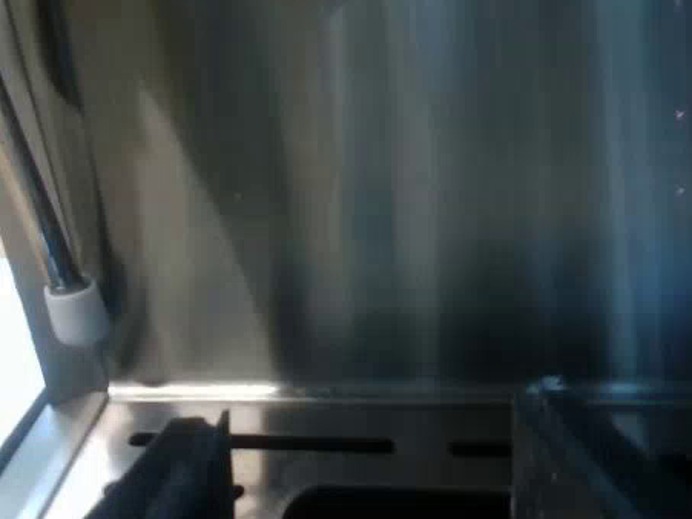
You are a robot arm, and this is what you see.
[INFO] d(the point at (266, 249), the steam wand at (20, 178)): 5.8 cm
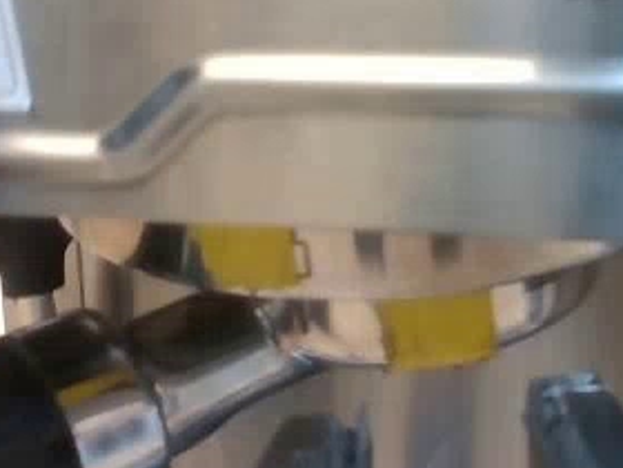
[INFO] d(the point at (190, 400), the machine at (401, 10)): 8.4 cm
